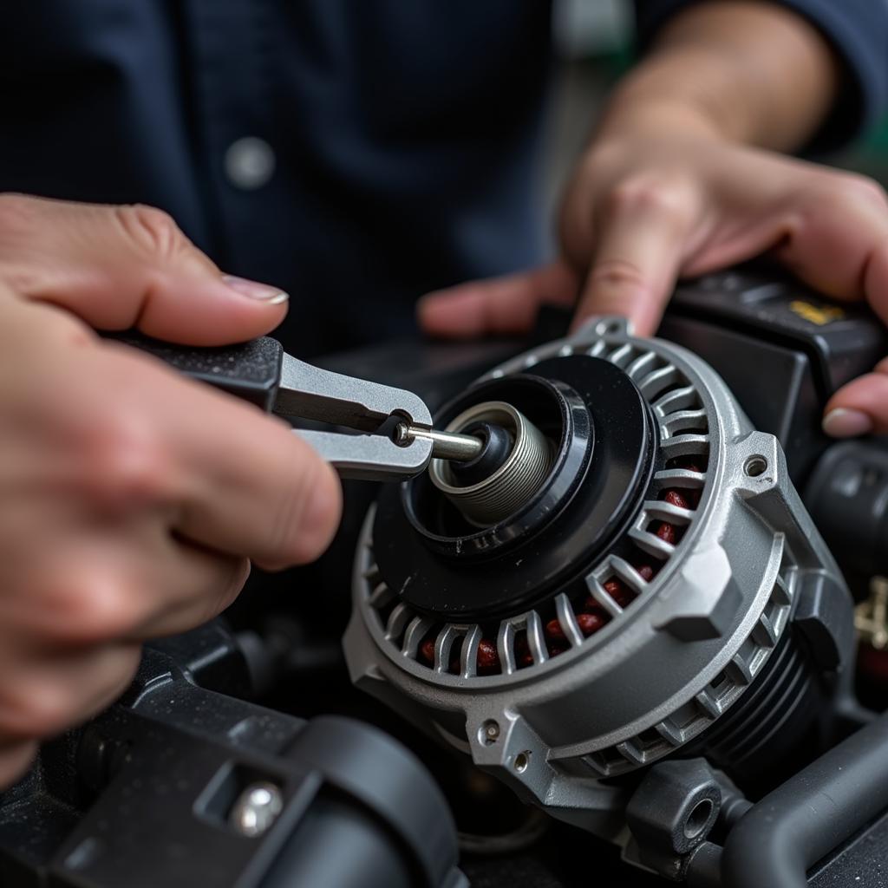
Not the length, the width: how wide is the alternator housing in centimeters? Number only. 12.5
How far is the black tool handle near (221, 364) to the alternator housing near (643, 630) in centimeters? Number only. 13.6
